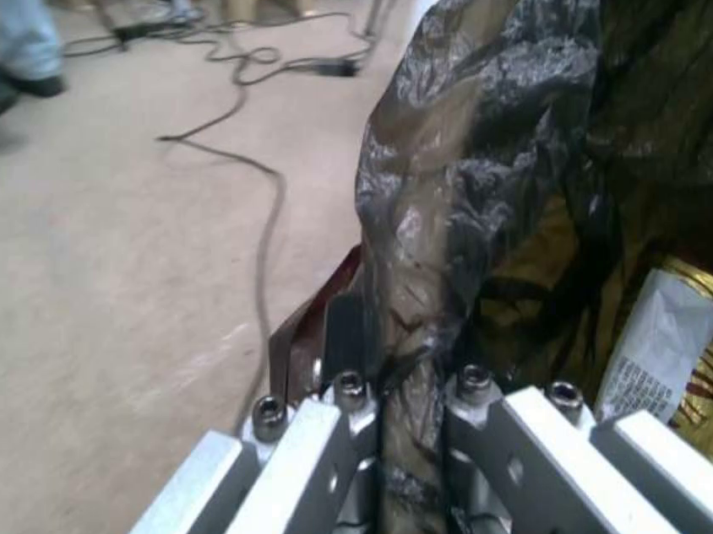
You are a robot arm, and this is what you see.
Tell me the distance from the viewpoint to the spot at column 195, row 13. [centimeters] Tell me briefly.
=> The spot at column 195, row 13 is at a depth of 196.3 centimeters.
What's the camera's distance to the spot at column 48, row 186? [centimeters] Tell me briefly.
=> Measured from the camera, the spot at column 48, row 186 is 103.4 centimeters away.
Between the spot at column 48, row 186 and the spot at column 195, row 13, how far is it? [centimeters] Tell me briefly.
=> Straight-line distance, the spot at column 195, row 13 to the spot at column 48, row 186: 119.2 centimeters.
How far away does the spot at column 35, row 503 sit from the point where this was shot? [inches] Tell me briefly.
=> From the viewpoint of this photo, the spot at column 35, row 503 is 21.1 inches away.
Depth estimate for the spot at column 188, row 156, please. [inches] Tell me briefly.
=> From the viewpoint of this photo, the spot at column 188, row 156 is 44.9 inches away.
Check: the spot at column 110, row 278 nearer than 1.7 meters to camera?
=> yes
